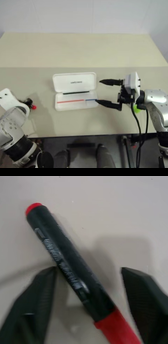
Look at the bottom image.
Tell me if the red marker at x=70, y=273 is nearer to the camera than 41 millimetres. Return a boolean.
false

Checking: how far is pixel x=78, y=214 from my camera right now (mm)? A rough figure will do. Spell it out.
one hundred eleven millimetres

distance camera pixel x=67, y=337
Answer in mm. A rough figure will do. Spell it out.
ninety-three millimetres

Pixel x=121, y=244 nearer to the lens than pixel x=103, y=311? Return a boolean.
false

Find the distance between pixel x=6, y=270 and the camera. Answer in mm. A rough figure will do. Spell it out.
ninety-four millimetres

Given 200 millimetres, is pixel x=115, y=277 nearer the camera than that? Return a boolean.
true

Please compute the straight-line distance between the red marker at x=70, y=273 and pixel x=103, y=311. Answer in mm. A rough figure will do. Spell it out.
thirty-two millimetres

